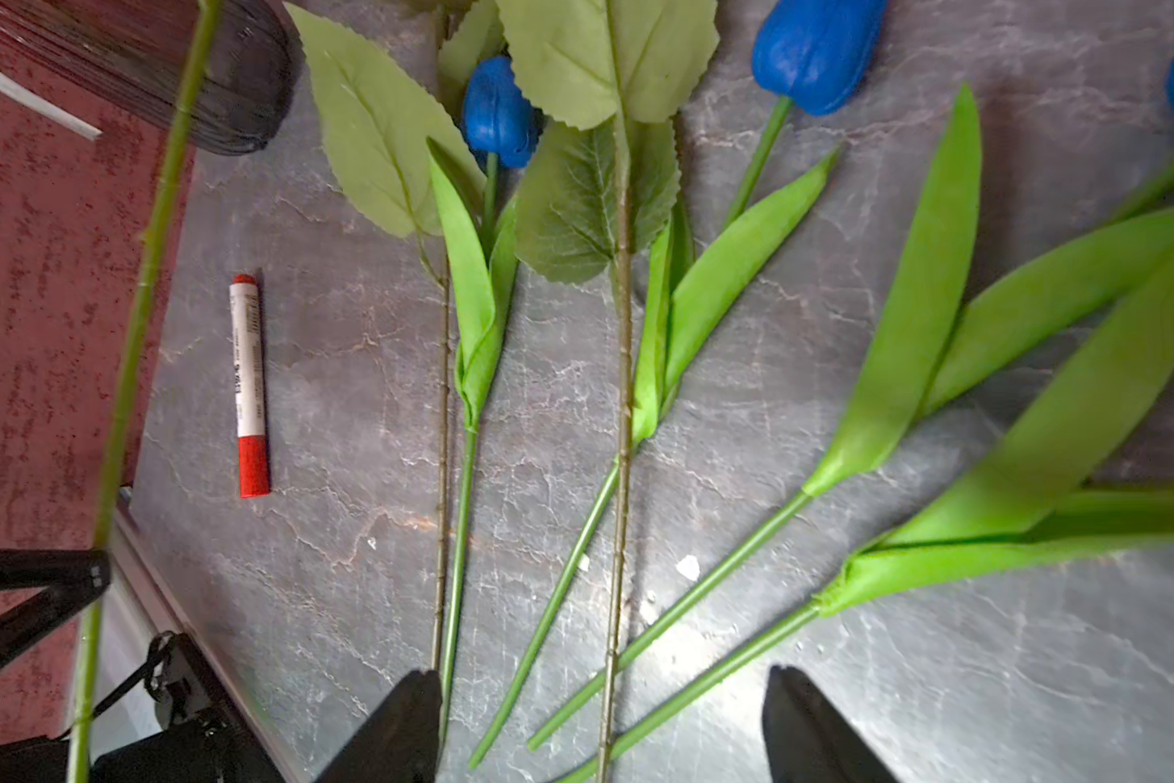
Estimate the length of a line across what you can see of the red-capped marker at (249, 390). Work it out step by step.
Actual size ~ 14.3 cm
Opposite edges: (243, 274), (255, 497)
Apparent size = sqrt((255 - 243)**2 + (497 - 274)**2) = 223 px
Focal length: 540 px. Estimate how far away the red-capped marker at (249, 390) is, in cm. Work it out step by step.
Distance = focal length * actual size / apparent size = 540 * 14.3 / 223 = 34.6 cm
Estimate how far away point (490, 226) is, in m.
0.256
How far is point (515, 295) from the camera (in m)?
0.257
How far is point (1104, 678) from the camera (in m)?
0.141
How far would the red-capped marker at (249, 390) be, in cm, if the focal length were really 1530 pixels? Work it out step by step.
Distance = focal length * actual size / apparent size = 1530 * 14.3 / 223 = 98.1 cm
